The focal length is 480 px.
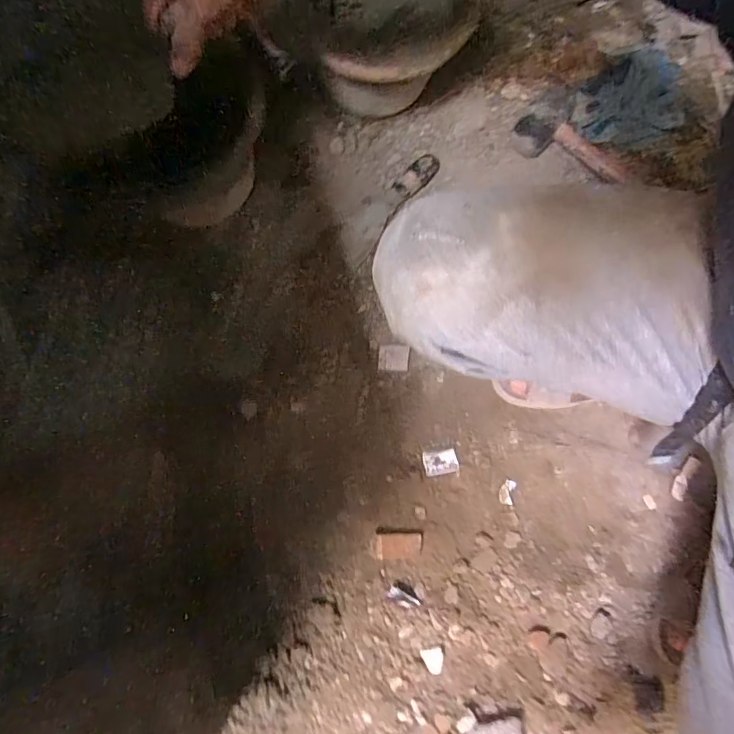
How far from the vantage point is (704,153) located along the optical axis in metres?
0.711

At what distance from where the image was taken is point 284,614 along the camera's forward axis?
1.877 feet

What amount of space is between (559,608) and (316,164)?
67.9 cm

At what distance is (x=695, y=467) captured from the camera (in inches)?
23.43

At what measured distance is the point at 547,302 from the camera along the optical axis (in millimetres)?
310

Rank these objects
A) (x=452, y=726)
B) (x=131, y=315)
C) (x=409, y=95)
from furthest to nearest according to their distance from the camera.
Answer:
(x=409, y=95)
(x=131, y=315)
(x=452, y=726)

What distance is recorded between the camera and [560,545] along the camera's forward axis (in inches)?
23.50

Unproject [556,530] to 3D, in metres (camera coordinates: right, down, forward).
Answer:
(0.237, 0.204, 0.601)

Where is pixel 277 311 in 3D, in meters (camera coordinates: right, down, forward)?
(-0.125, -0.078, 0.672)

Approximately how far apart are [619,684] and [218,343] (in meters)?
0.644

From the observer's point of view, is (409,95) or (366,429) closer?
(366,429)

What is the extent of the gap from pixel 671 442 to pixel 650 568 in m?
0.219

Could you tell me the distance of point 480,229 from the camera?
294 mm

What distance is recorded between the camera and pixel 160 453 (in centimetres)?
60.7

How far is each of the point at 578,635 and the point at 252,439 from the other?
46.0 centimetres

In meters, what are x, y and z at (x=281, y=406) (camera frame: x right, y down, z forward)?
(-0.113, 0.051, 0.631)

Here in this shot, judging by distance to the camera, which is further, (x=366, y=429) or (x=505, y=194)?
(x=366, y=429)

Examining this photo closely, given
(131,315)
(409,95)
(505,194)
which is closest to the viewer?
(505,194)

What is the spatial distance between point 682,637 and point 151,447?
651mm

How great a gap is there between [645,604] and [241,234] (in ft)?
2.318

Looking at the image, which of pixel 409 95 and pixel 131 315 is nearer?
pixel 131 315

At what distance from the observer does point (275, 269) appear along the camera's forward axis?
2.233 feet

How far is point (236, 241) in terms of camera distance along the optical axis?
68.2 cm
